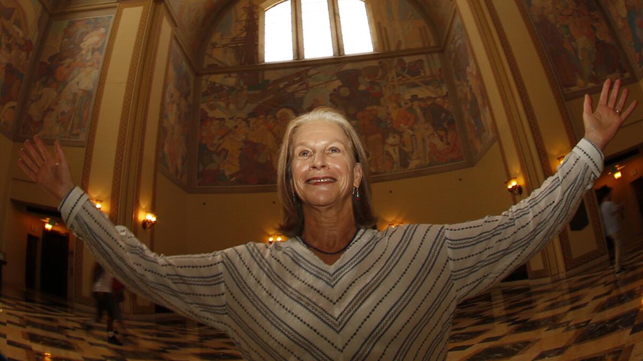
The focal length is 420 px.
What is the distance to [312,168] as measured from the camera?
127cm

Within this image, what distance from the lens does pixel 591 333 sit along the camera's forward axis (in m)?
3.09

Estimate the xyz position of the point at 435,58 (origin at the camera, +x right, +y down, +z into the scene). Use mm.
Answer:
(4262, -4552, 15766)

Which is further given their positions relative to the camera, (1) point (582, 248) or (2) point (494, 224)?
(1) point (582, 248)

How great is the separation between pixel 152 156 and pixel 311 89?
6.67 metres

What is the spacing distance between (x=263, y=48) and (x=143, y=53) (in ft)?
19.7

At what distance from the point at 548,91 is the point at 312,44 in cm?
933

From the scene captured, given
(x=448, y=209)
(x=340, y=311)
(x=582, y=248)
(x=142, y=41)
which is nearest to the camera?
(x=340, y=311)

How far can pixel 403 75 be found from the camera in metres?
15.8

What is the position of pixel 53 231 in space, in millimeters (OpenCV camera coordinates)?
(-7115, 1365, 11227)

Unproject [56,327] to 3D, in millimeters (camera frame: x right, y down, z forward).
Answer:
(-3554, 1976, 5676)

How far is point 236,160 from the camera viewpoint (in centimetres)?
1534

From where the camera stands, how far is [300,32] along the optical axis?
1716 centimetres

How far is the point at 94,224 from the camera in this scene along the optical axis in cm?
103

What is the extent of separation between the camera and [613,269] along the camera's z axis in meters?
7.25

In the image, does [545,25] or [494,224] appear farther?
[545,25]

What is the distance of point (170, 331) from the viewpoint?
721cm

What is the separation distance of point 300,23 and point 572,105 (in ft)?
35.4

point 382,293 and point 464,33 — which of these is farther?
point 464,33

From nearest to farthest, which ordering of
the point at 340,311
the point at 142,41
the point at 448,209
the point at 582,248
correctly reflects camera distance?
the point at 340,311 < the point at 582,248 < the point at 142,41 < the point at 448,209

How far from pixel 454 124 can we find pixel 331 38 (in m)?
6.05

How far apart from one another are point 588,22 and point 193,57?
1285 centimetres

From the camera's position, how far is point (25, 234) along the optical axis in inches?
416
